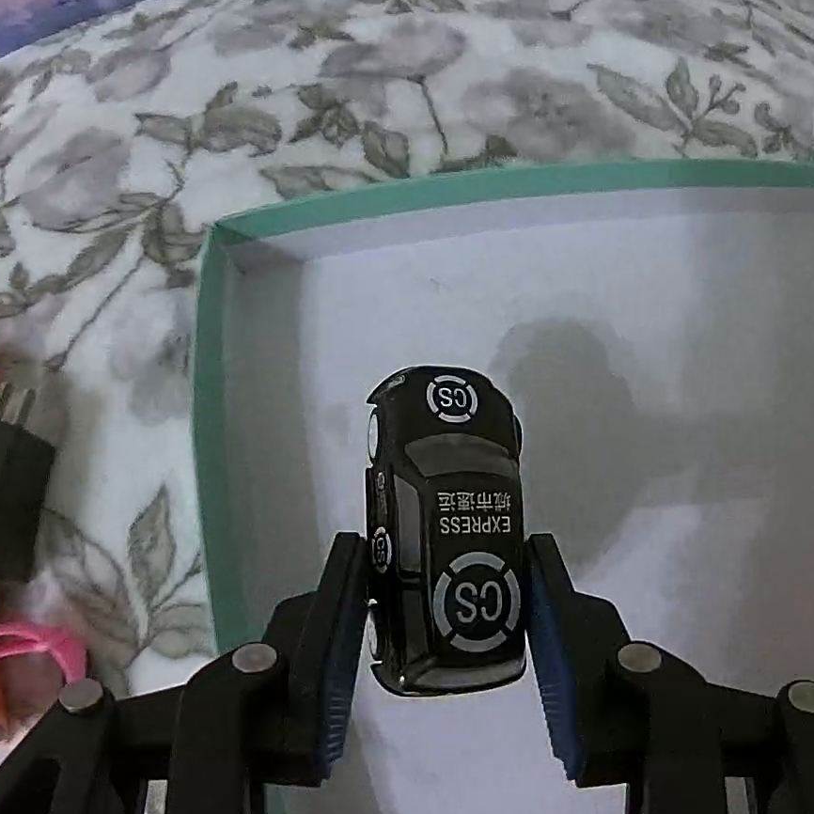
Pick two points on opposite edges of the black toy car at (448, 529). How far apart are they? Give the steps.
True span ≈ 3.0 cm
Edges: (368, 532), (521, 527)
Apparent span = √((521 − 368)² + (532 − 527)²) = 153 px
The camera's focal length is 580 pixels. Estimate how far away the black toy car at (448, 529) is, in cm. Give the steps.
Distance = focal length × true span / apparent span = 580 × 3.0 / 153 = 11.4 cm
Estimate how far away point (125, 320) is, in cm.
18.9
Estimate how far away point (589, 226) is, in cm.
19.8
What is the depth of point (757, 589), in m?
0.16
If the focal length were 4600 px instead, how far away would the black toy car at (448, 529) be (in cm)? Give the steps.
Distance = focal length × true span / apparent span = 4600 × 3.0 / 153 = 90.2 cm
